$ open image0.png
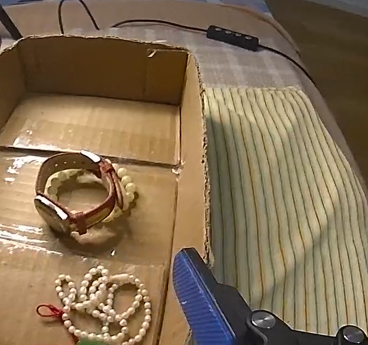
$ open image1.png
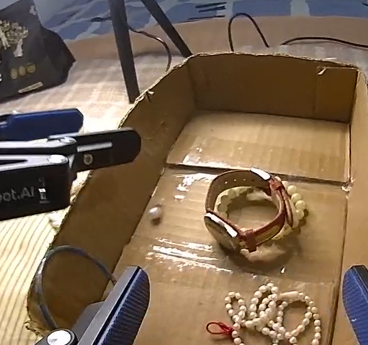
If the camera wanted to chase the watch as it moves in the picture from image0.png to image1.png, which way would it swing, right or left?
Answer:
Right
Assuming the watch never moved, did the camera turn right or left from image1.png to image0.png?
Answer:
Right
